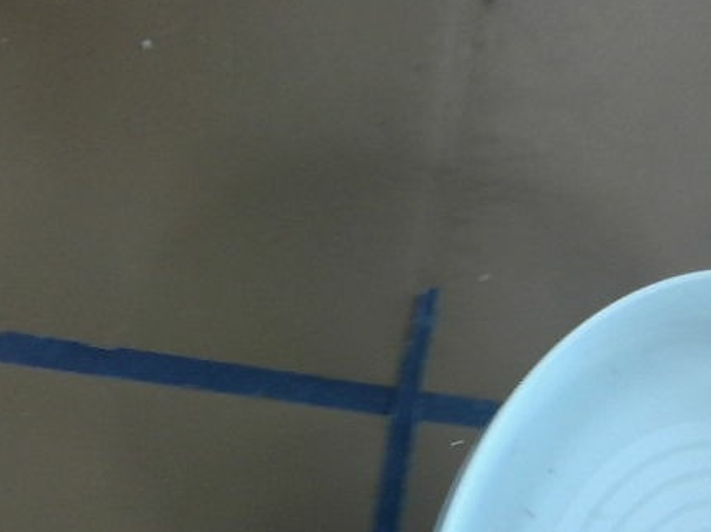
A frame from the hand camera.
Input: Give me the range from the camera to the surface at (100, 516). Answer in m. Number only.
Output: 0.230
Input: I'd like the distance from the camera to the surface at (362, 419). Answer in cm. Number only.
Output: 25.1
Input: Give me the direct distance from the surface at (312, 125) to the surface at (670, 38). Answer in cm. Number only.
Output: 14.5
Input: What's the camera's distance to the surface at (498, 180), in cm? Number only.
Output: 27.3
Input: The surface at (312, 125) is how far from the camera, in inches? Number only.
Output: 10.3
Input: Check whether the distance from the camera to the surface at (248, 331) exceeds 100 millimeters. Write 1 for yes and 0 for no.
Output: 1
